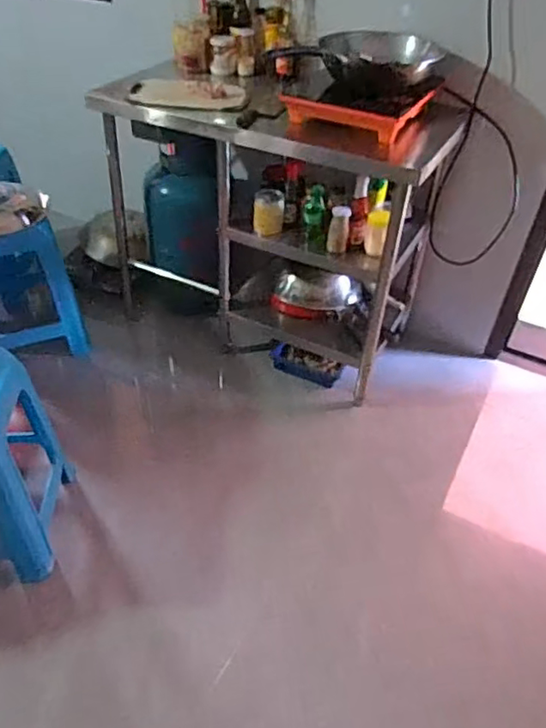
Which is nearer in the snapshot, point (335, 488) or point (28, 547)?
point (28, 547)

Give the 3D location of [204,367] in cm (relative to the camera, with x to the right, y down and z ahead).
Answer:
(-24.6, 1.1, 214.7)

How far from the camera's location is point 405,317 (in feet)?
6.561

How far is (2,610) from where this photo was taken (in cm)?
137.2

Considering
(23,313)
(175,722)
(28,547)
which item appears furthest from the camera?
(23,313)

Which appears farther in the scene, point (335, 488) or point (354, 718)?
point (335, 488)

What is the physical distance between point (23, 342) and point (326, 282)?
3.341 feet

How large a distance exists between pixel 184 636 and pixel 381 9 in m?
1.730

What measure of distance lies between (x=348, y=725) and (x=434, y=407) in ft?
3.383

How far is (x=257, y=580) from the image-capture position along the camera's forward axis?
4.902 ft

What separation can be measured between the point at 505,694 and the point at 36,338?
63.93 inches

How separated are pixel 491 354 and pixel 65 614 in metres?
1.462

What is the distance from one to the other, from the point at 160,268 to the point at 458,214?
95.8cm

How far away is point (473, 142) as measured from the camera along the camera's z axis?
1663 millimetres

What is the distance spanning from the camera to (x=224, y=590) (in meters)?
1.477

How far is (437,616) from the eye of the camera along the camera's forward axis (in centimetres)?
143.1

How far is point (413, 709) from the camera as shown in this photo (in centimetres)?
127.6

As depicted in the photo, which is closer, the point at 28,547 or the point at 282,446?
the point at 28,547

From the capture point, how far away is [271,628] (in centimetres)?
134.4

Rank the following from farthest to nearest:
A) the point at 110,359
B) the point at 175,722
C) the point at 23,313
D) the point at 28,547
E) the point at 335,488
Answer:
the point at 110,359 → the point at 23,313 → the point at 335,488 → the point at 28,547 → the point at 175,722

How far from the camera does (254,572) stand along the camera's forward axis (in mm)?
1525

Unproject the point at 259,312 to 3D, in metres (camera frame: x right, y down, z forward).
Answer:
(-0.046, -0.174, 2.022)

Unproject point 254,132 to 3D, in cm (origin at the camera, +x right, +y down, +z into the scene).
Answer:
(-5.1, -62.0, 162.3)
